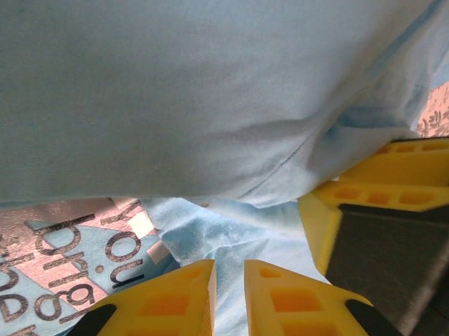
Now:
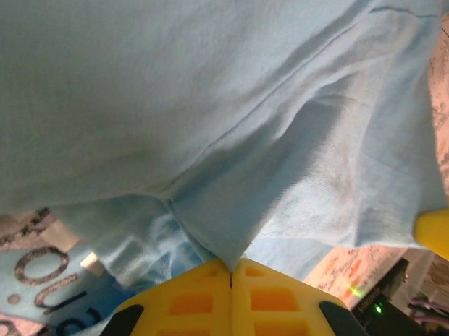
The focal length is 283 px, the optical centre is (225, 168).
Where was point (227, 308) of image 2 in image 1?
on the gripper
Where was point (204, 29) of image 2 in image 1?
out of view
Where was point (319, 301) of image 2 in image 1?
on the gripper
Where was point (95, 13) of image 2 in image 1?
out of view
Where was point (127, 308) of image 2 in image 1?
on the gripper
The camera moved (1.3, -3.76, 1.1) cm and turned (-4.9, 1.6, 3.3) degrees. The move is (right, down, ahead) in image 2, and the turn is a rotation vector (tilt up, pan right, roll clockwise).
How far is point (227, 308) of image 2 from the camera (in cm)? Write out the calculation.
Same point in image 1: it moves with the camera, so can't triangulate
Depth ≈ 6.1 cm
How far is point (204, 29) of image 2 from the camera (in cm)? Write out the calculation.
Same point in image 1: out of view, so can't triangulate
Depth ≈ 8.3 cm
